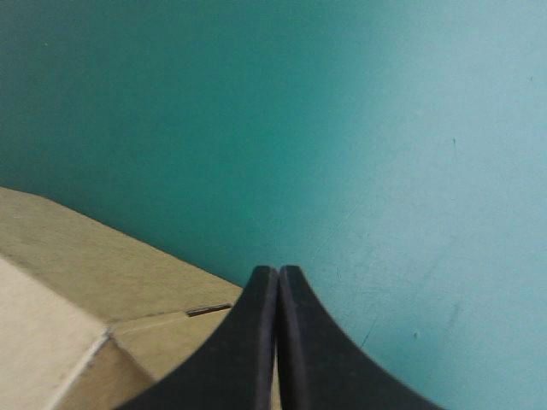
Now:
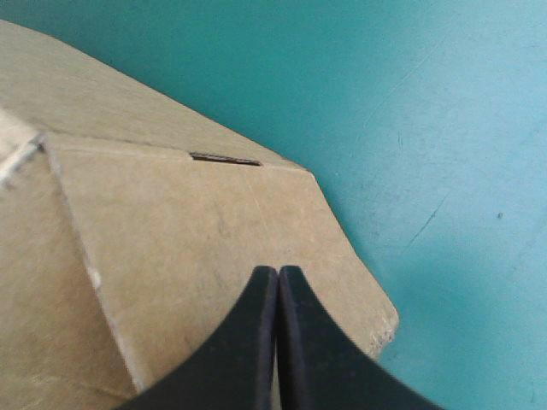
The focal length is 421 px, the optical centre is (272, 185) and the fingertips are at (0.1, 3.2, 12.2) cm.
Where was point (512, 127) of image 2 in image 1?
[417, 264]
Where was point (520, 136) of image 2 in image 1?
[424, 271]
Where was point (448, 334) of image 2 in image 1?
out of view
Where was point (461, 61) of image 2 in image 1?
[378, 214]
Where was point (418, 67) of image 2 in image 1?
[347, 217]
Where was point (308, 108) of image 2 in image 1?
[267, 246]
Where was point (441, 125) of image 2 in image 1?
[367, 263]
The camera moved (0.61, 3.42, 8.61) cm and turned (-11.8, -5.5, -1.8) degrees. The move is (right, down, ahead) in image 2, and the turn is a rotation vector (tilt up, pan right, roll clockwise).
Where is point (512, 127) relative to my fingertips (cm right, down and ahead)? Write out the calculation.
Match in image 1: (417, 264)
Lens distortion: small
With the camera's turn undone = (417, 264) rotated by (11.8, 5.5, 1.8) degrees = (460, 183)
Parallax in y = 183 - 127 = 56 px
Pixels from centre = 183 - 185 = -2 px
Depth = (focal length · move down - pixels from centre · move ahead) / parallax = (421 · 3.42 - (-2) · 8.61) / 56 = (1439.82 - (-17.22)) / 56 = 1457.04 / 56 = 26.0 cm
Right of the camera ≈ 14.6 cm
Down from the camera ≈ -3.5 cm
Offset = (right, down, depth) - fingertips = (14.6, -3.5, 26.0) - (0.1, 3.2, 12.2) = (14.5, -6.7, 13.8) cm
Between the fingers? no
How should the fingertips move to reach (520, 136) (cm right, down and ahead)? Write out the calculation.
Match in image 1: (424, 271)
Lens distortion: small
With the camera's turn undone = (424, 271) rotated by (11.8, 5.5, 1.8) degrees = (466, 190)
Parallax in x = 466 - 520 = -54 px
Pixels from centre = 466 - 272 = 194 px
Depth = (focal length · move right - pixels from centre · move ahead) / parallax = (421 · 0.61 - 194 · 8.61) / (-54) = (256.81 - 1670.34) / (-54) = -1413.53 / (-54) = 26.2 cm
Right of the camera ≈ 15.3 cm
Down from the camera ≈ -3.0 cm
Offset = (right, down, depth) - fingertips = (15.3, -3.0, 26.2) - (0.1, 3.2, 12.2) = (15.2, -6.2, 14.0) cm
Between the fingers? no
